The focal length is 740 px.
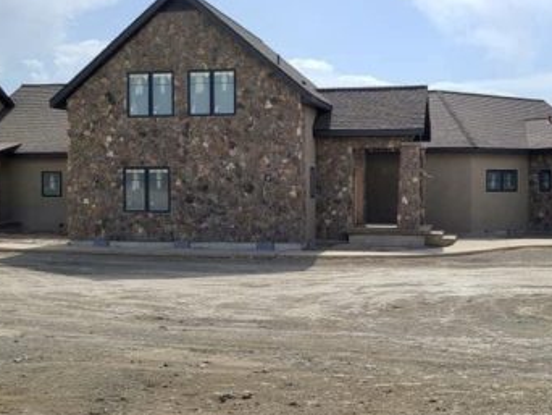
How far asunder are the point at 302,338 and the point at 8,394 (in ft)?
13.1

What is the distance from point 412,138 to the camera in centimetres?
2325

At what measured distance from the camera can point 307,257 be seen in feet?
66.7

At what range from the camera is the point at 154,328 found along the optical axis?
11043 millimetres

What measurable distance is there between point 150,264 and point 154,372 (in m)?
11.3

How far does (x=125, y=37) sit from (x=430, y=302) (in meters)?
14.2

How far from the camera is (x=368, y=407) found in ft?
22.9

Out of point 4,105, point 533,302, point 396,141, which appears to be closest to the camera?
point 533,302

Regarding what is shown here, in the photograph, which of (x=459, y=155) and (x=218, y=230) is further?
(x=459, y=155)

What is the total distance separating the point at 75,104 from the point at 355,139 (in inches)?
352

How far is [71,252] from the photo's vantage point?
22012 mm

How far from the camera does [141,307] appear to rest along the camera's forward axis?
508 inches

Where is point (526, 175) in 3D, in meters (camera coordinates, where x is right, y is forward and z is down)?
(9.85, 28.54, -1.27)

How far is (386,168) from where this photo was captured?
2746 cm

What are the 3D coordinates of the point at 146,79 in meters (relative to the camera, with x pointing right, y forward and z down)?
(-3.99, 23.32, -3.94)

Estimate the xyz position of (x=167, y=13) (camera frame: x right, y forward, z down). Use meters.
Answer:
(-3.28, 22.84, -5.88)

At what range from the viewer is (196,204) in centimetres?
2293

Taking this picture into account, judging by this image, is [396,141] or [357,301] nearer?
[357,301]

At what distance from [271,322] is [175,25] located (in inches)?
543

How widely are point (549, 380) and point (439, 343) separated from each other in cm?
216

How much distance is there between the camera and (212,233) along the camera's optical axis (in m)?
22.8

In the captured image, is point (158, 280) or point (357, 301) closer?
point (357, 301)

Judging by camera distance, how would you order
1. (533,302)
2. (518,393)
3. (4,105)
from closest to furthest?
(518,393)
(533,302)
(4,105)
